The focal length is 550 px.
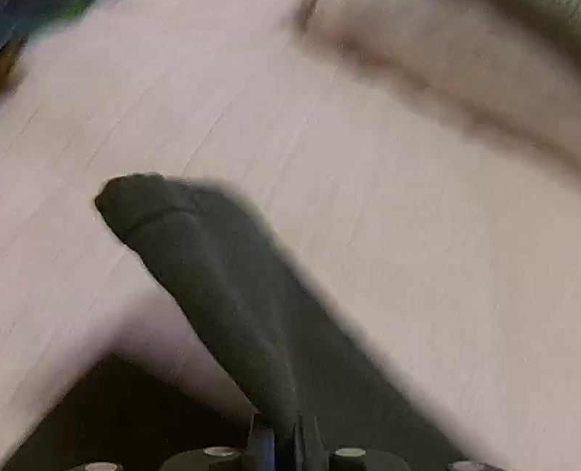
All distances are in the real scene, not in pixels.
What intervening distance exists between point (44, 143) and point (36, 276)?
130 mm

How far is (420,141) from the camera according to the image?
0.567 m

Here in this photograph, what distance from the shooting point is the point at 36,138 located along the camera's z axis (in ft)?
1.240

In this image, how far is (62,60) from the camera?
461mm

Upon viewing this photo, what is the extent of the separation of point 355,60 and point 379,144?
0.184m

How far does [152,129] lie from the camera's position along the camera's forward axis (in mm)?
427

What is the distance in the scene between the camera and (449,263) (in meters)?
0.432

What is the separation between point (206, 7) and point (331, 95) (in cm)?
20.8

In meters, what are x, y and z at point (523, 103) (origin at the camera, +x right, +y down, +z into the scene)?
(0.283, -0.169, 0.628)

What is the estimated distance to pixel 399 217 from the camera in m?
0.453

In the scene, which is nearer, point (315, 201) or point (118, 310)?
point (118, 310)

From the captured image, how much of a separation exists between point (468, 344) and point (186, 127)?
0.275m

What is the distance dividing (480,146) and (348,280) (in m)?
0.338

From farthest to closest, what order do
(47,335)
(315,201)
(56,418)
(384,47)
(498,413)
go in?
(384,47)
(315,201)
(498,413)
(47,335)
(56,418)

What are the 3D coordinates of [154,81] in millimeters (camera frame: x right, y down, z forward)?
(-120, -141, 478)

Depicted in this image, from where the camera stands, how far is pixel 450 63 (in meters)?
0.623

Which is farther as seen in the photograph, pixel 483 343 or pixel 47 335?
pixel 483 343

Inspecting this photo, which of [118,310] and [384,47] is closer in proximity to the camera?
[118,310]

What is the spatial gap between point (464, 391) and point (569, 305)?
0.187 m

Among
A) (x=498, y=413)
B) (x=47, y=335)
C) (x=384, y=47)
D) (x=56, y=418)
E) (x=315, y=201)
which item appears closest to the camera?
(x=56, y=418)

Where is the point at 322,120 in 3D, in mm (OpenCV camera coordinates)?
(30, -110, 521)

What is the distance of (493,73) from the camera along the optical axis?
623mm

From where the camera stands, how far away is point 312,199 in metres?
0.428
